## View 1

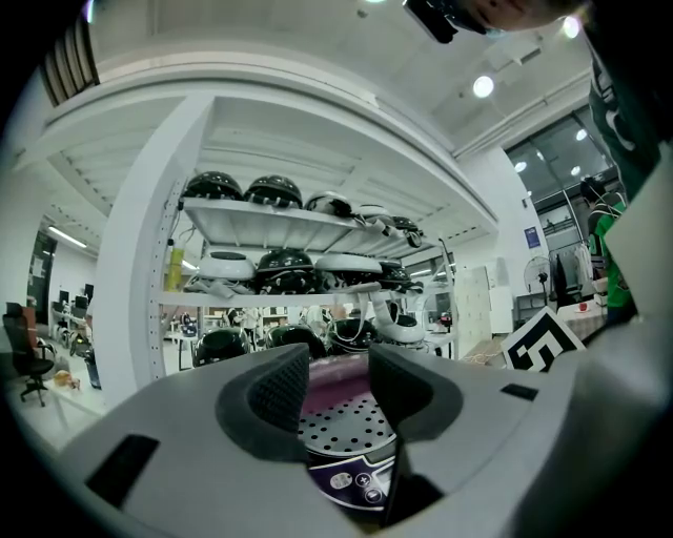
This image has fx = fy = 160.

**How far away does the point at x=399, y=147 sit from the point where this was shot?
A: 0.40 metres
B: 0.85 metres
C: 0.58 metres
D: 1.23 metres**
D

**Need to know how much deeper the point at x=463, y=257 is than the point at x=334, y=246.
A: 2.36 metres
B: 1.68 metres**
A

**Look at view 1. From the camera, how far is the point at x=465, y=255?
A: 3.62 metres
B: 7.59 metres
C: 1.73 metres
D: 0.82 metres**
A

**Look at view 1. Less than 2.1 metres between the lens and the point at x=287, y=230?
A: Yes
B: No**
A

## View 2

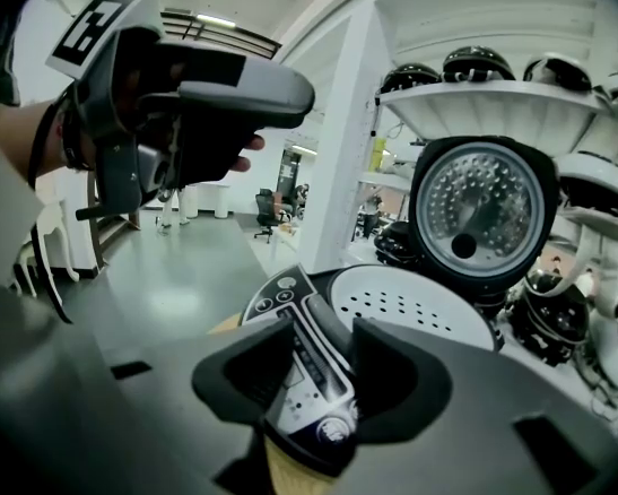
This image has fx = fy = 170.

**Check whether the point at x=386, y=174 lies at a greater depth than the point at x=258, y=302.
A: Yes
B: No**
A

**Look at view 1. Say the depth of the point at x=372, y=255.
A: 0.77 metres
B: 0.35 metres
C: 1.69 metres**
C

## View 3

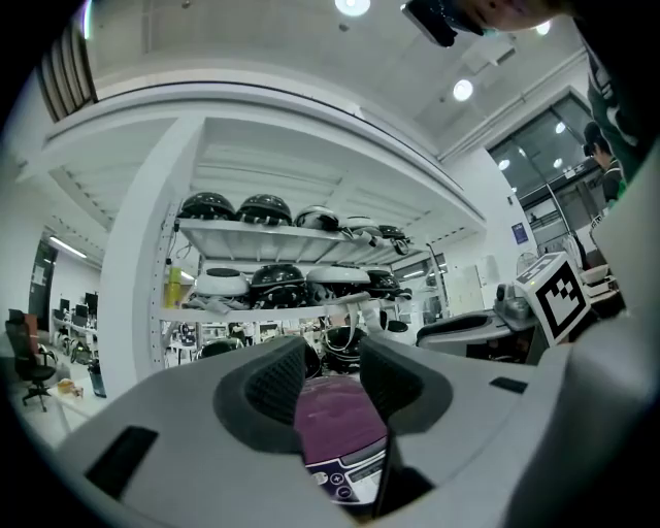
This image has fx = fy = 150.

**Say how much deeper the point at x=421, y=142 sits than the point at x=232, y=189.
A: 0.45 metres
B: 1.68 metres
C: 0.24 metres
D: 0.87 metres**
B

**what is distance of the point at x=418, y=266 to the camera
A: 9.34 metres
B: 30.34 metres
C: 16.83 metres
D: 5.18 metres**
D

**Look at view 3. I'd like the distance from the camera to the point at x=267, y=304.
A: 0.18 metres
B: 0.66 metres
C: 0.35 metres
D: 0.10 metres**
B

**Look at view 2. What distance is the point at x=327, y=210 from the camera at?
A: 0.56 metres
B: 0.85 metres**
B

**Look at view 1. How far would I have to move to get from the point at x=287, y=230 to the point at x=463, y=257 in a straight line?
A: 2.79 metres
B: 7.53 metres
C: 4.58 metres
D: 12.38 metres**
C

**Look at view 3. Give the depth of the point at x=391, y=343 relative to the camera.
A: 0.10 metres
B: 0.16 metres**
A

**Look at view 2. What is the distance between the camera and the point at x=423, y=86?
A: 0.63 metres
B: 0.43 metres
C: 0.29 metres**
B

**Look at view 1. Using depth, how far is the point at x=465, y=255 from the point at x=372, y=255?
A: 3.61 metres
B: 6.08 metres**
A

